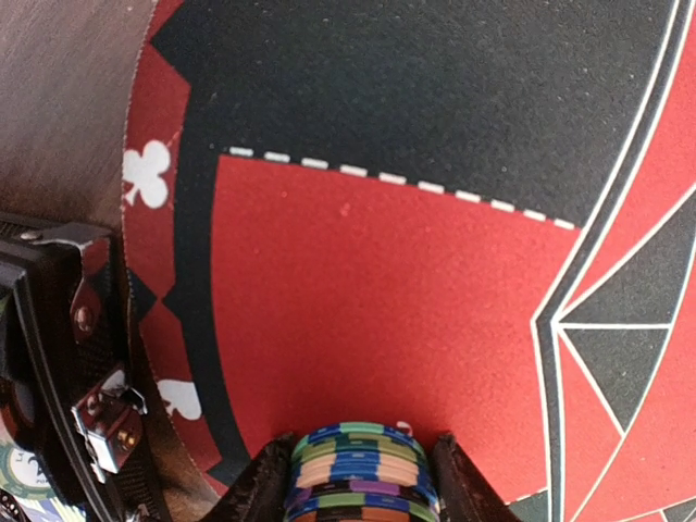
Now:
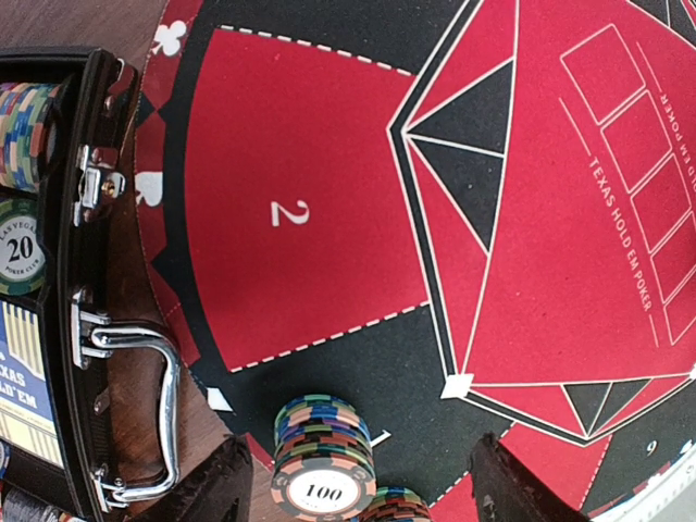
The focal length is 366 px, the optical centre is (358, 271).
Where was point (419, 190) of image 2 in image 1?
[561, 390]
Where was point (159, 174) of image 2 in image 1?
[190, 384]
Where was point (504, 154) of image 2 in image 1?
[671, 324]
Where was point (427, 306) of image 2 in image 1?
[545, 491]
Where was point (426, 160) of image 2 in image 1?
[577, 353]
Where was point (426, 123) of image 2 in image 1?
[583, 305]
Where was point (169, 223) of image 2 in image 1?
[220, 438]
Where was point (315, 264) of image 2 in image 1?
hidden
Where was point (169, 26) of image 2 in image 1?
[141, 153]
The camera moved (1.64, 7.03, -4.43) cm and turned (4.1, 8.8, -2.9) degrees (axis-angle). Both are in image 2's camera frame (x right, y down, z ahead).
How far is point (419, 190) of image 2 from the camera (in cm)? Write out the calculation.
Same point in image 1: (561, 390)
Lens distortion: too large to triangulate
Depth by eye ≈ 13.2 cm
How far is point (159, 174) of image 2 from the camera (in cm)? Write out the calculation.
Same point in image 1: (190, 384)
Lens distortion: too large to triangulate
Depth by eye ≈ 12.1 cm
